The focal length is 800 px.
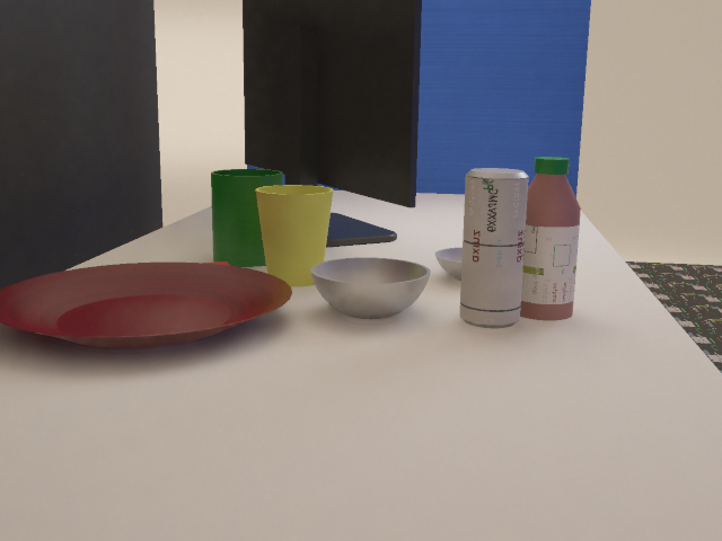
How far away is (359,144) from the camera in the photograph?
0.983 metres

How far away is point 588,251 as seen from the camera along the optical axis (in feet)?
3.392

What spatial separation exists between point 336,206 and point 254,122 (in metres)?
0.205

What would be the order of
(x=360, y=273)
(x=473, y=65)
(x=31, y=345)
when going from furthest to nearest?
(x=473, y=65), (x=360, y=273), (x=31, y=345)

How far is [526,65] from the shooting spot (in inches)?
59.43

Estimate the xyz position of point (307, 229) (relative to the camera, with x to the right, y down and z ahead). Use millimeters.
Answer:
(-54, -42, 811)

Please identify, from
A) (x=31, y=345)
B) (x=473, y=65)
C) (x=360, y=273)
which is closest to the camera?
(x=31, y=345)

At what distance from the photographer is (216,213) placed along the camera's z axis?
0.920 metres

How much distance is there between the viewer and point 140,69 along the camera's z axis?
5.086 feet

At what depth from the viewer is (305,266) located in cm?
82.4

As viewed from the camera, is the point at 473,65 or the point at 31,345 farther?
the point at 473,65

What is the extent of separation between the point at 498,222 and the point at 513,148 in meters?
0.913

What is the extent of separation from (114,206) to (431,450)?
1139 mm

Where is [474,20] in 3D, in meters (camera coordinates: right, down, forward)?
(0.212, -0.467, 1.505)

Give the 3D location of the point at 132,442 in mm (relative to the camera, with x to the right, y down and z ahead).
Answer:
(-132, 99, 464)

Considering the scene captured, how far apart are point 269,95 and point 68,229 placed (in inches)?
15.54

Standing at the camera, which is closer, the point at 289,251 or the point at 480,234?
the point at 480,234

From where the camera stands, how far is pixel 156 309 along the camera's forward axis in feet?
2.376

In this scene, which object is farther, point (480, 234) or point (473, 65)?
point (473, 65)

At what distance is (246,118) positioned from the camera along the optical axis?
133.0 cm

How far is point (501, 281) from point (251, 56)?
75.7 centimetres

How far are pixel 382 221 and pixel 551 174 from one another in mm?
554

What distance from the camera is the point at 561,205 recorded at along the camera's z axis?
70.2cm
